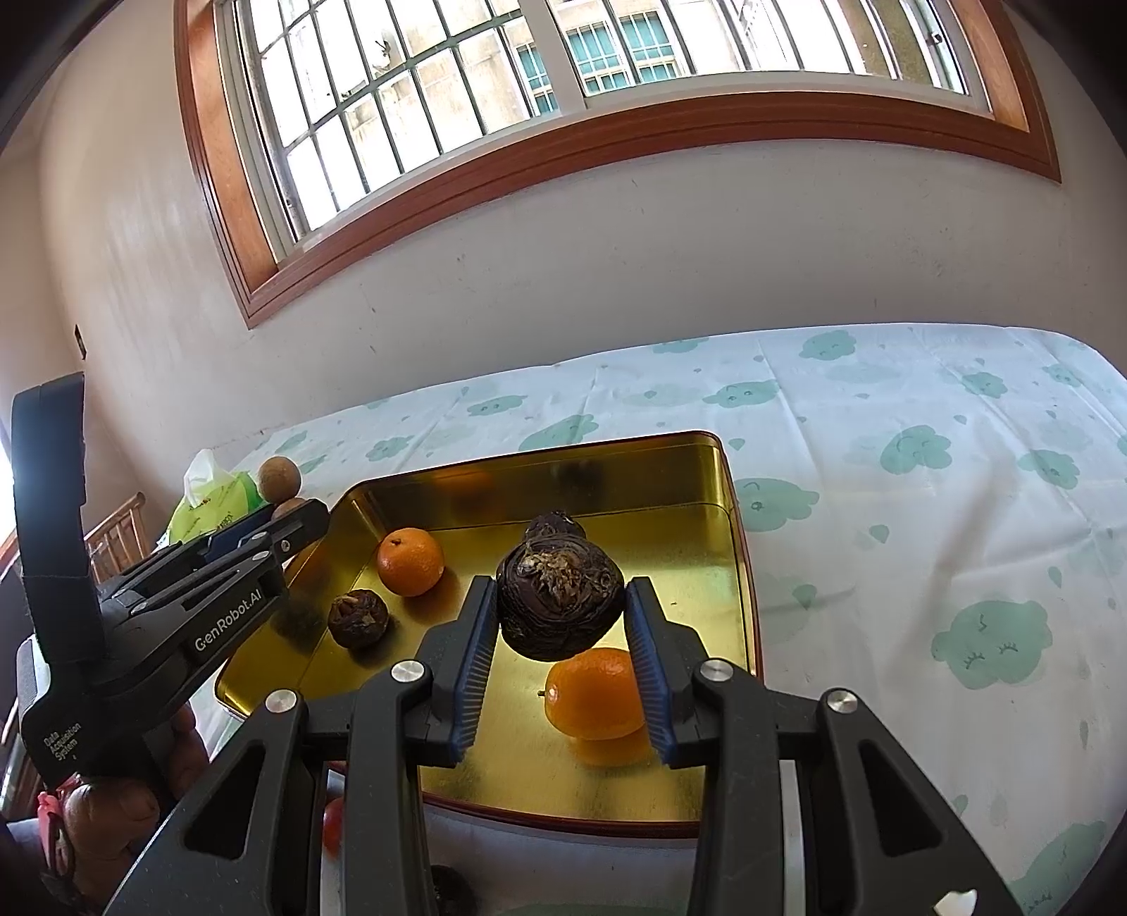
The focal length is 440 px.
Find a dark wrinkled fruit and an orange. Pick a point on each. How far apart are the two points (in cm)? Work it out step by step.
Dark wrinkled fruit: pixel (557, 516), depth ≈ 22.6 cm
Orange: pixel (408, 558), depth ≈ 23.2 cm
Gap across the image ≈ 8.8 cm
Depth gap = 23.2 - 22.6 = 0.6 cm
Straight-line distance = √(gap across the image² + depth gap²) = √(8.8² + 0.6²) = 8.8 cm
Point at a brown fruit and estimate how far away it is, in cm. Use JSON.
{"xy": [279, 478], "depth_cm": 18.6}
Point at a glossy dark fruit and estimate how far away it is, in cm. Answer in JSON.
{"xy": [358, 615], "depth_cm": 21.3}
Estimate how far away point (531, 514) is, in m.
0.266
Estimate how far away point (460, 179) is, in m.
0.485
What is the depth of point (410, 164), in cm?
68.0
